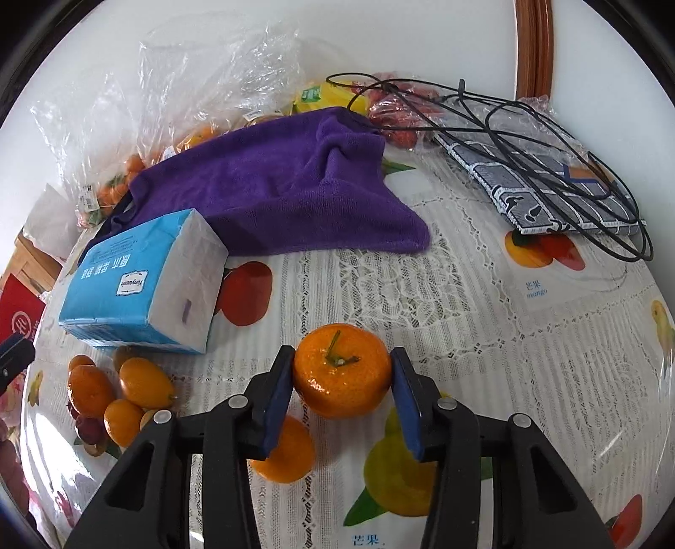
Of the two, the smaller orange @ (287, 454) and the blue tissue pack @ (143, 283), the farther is the blue tissue pack.
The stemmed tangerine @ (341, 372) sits 97 mm from the camera.
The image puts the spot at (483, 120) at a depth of 216 mm.
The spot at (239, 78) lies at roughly 270 mm from the camera.
